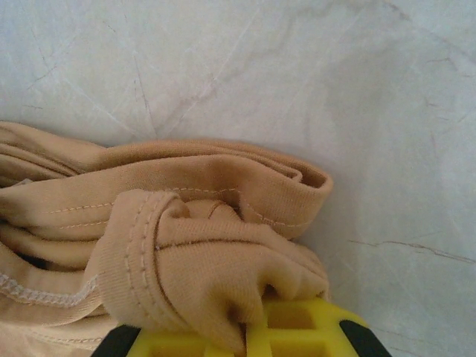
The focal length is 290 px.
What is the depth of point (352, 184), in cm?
7.2
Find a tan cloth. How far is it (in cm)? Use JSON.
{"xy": [162, 234], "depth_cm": 6.3}
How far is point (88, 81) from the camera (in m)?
0.100
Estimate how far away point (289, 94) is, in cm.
7.4
